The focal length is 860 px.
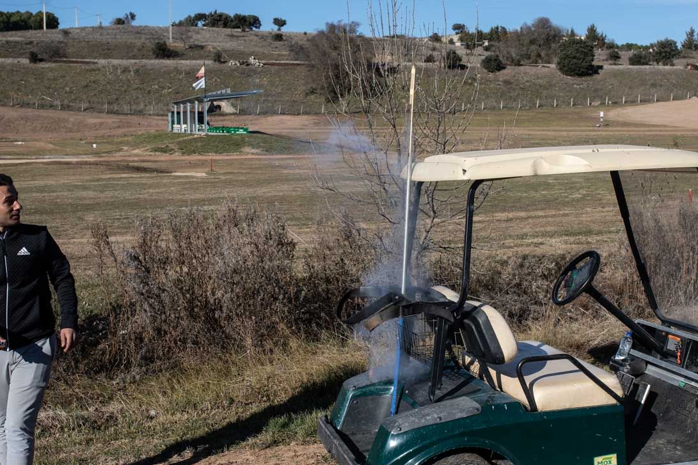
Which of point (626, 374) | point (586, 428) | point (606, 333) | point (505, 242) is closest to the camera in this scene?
point (586, 428)

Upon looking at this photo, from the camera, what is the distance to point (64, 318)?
465 centimetres

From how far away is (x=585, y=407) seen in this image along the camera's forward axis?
13.7ft

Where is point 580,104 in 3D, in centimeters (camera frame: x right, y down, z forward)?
(2040, -1129, 7512)

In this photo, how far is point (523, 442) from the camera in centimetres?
409

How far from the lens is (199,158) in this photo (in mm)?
39451

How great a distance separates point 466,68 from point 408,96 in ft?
1.95

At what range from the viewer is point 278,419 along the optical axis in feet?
19.8

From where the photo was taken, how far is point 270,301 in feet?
25.6

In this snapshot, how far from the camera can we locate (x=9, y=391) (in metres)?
4.54

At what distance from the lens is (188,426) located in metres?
6.04

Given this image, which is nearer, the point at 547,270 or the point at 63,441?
the point at 63,441

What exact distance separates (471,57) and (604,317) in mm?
3023

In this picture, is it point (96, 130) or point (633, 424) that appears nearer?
point (633, 424)

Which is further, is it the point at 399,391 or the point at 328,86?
the point at 328,86

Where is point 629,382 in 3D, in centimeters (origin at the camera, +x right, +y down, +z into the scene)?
(166, 89, 500)

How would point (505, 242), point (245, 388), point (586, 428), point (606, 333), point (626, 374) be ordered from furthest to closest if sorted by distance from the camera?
1. point (505, 242)
2. point (606, 333)
3. point (245, 388)
4. point (626, 374)
5. point (586, 428)

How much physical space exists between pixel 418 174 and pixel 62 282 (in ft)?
6.51

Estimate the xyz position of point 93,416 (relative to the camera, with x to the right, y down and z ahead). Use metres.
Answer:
(-1.80, 1.30, 6.20)

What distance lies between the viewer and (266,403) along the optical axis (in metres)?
6.55

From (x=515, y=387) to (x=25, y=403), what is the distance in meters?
2.50

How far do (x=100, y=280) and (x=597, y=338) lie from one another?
4.57 metres

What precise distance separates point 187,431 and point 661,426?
3.11 meters
